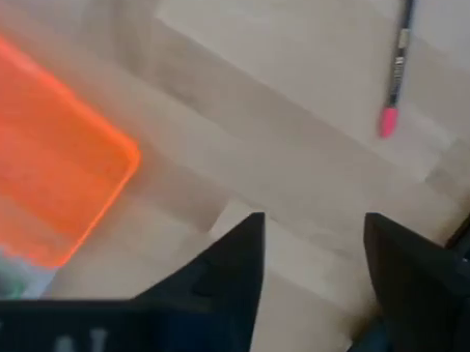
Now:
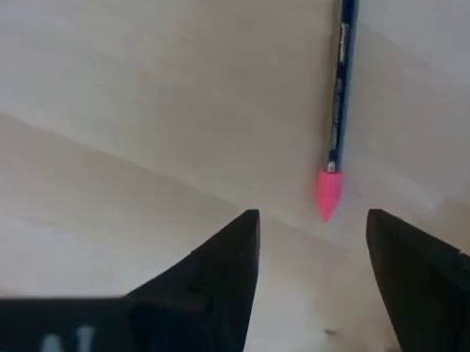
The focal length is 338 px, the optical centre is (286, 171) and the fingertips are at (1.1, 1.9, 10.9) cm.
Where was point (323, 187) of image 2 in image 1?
[386, 117]
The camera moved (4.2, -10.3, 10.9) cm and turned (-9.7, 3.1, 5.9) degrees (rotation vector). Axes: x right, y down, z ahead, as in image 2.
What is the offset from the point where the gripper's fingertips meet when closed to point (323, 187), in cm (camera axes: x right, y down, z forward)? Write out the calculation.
In image 1: (386, 117)
Lens distortion: small
Without the rotation = (386, 117) rotated by (9.7, -3.1, -5.9) degrees = (361, 48)
Shift in y = 48 - 187 = -139 px
Pixels from centre = 48 - 171 = -123 px
Depth = (focal length * move down - pixels from centre * move ahead) / shift = (338 * (-10.3) - (-123) * 10.9) / (-139) = (-3481.4 - (-1340.7)) / (-139) = -2140.7 / (-139) = 15.4 cm
Right of the camera = (x - centre x) * depth / focal length = (323 - 286) * 15.4 / 338 = 1.7 cm
Down from the camera = (y - centre y) * depth / focal length = (187 - 171) * 15.4 / 338 = 0.7 cm
From the fingertips = (right, down, depth) - fingertips = (1.7, 0.7, 15.4) - (1.1, 1.9, 10.9) = (0.6, -1.2, 4.5) cm
Would closing now pinch that exact spot? no
